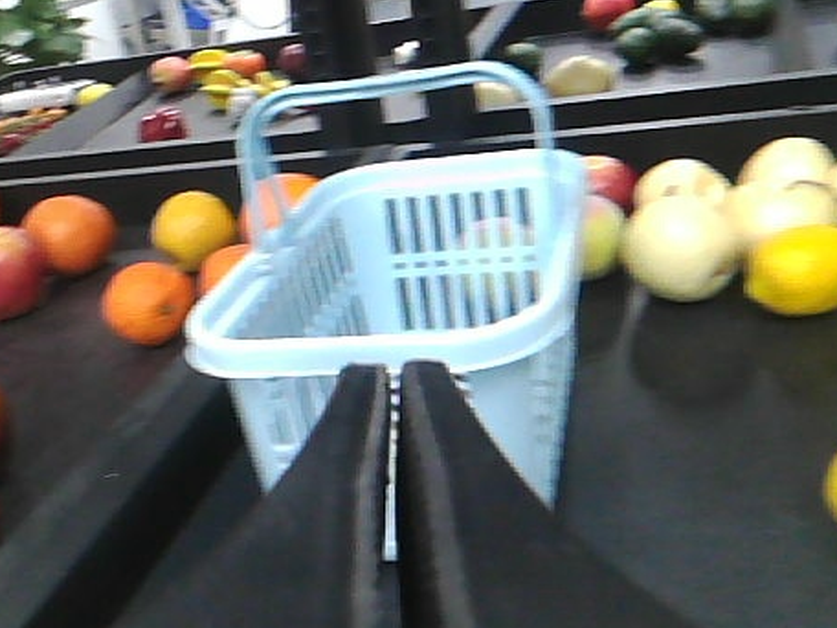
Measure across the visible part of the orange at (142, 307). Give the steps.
Actual size ≈ 7.1 cm
Endpoints: (128, 338), (164, 264)
Size in the image = sqrt((164 - 128)^2 + (338 - 264)^2) = 82 px
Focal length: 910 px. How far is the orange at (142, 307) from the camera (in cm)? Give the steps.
Depth = focal length * actual size / size in the image = 910 * 7.1 / 82 = 78.8 cm
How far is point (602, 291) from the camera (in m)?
0.760
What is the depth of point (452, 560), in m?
0.073
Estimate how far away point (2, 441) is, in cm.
64.8
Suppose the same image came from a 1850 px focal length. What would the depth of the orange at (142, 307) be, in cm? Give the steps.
Depth = focal length * actual size / size in the image = 1850 * 7.1 / 82 = 160.2 cm
